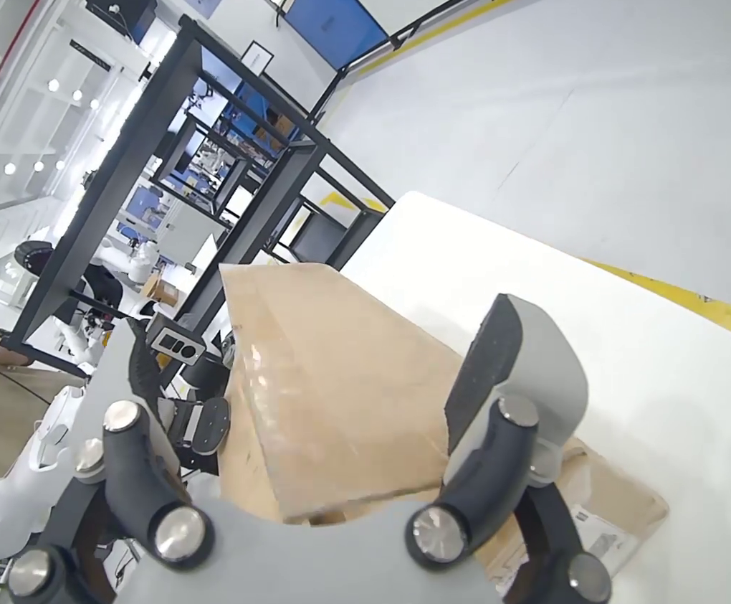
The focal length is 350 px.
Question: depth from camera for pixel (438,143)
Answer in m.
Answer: About 1.823 m.

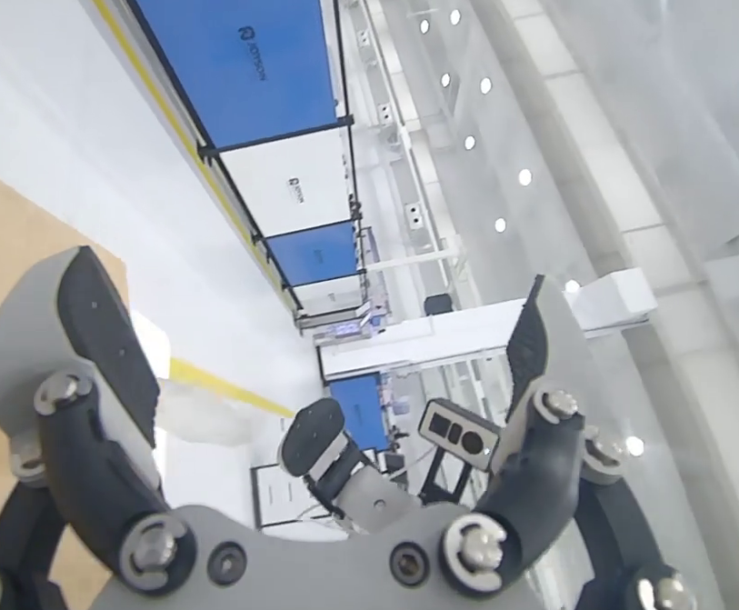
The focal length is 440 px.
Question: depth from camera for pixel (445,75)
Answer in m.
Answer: About 8.340 m.

